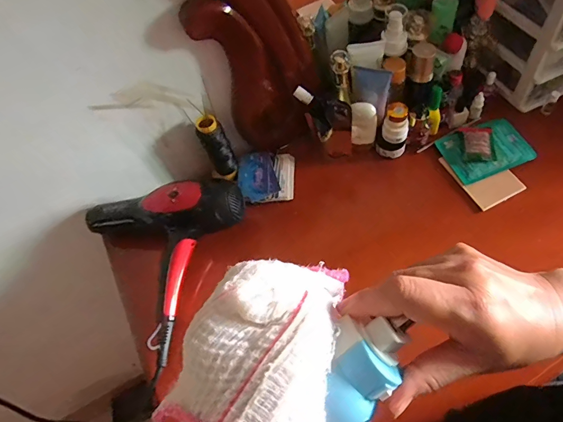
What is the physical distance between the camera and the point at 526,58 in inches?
23.96

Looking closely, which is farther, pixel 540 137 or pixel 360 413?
pixel 540 137

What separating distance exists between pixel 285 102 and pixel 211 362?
0.488 metres

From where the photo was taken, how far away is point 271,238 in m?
0.624

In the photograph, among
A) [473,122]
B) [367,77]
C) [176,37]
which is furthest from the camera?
[473,122]

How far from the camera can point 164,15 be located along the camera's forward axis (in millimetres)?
491

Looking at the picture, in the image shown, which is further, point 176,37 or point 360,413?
point 176,37

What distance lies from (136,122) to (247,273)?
1.471 feet

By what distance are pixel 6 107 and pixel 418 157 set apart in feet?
1.880

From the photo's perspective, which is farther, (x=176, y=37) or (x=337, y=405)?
(x=176, y=37)

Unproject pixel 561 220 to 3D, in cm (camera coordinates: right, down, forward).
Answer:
(46.4, 1.5, 56.2)

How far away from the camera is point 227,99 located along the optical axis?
61.1 cm

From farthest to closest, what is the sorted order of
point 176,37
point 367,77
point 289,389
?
point 367,77 → point 176,37 → point 289,389

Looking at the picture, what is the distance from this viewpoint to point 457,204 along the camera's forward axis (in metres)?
0.644

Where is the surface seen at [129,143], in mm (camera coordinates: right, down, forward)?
(-219, -100, 615)

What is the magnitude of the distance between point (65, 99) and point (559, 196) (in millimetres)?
732

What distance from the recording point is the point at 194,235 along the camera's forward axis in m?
0.586

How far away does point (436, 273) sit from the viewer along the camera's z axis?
20.3 centimetres

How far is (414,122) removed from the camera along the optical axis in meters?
0.612

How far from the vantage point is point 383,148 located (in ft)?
2.123

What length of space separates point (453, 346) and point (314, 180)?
1.574 ft

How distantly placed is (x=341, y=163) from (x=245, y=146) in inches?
6.60

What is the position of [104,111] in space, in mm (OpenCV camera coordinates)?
(-232, -134, 563)
